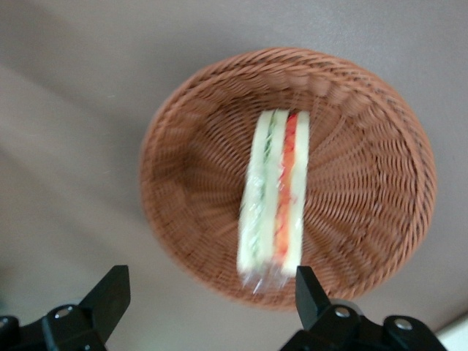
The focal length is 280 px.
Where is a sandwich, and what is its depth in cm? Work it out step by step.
Pixel: (274, 201)
Edge pixels: (241, 199), (304, 203)
Span in pixels = sqrt((304 - 241)^2 + (203 - 199)^2) = 63 px
True span: about 5.4 cm
Distance from the camera = focal length * true span / span in pixels = 280 * 5.4 / 63 = 24.0 cm
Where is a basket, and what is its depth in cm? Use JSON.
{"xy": [183, 167], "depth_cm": 33.4}
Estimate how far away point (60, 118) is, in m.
0.35
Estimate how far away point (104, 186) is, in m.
0.38
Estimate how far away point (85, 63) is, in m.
0.32
